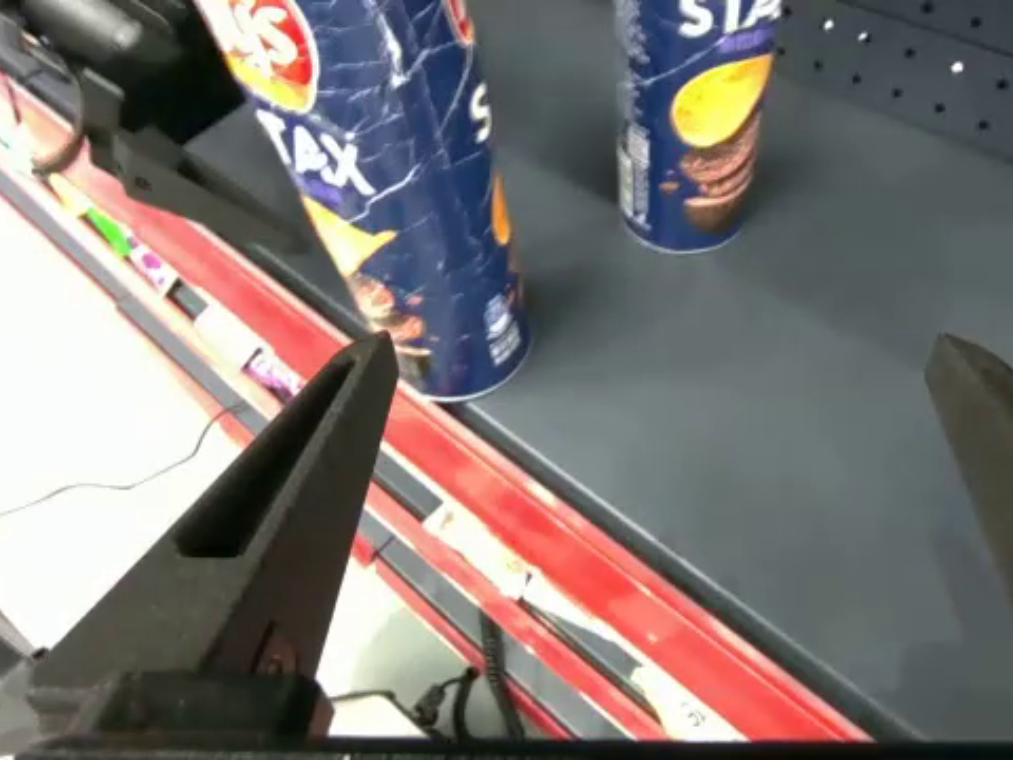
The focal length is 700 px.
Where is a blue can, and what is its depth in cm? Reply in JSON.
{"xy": [699, 43], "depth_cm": 24.4}
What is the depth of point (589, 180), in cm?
37.0
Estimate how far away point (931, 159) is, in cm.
36.7
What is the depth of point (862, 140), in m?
0.38
